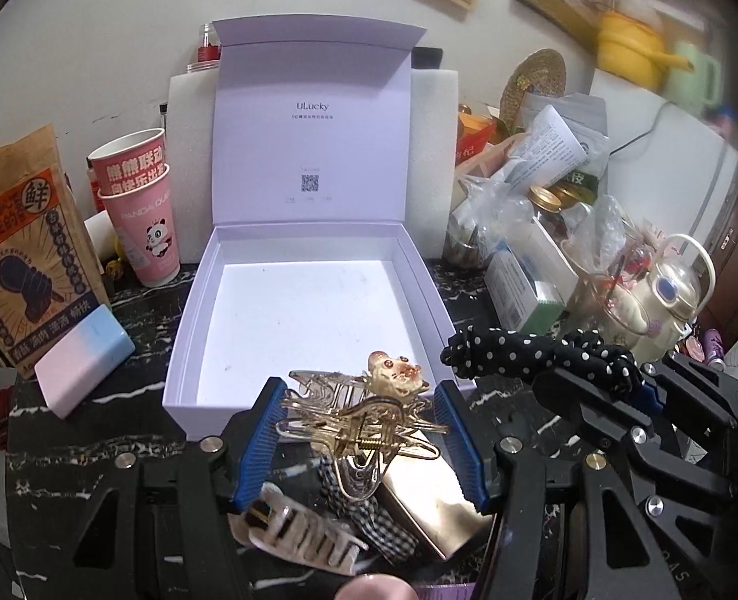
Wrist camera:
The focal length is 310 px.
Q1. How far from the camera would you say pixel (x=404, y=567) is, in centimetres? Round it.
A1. 16 centimetres

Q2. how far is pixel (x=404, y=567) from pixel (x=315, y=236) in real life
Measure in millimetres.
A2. 340 millimetres

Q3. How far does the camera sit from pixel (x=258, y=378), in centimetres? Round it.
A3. 25 centimetres

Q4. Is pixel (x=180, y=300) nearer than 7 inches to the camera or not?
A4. No

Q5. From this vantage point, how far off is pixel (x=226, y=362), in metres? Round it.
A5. 0.26 metres

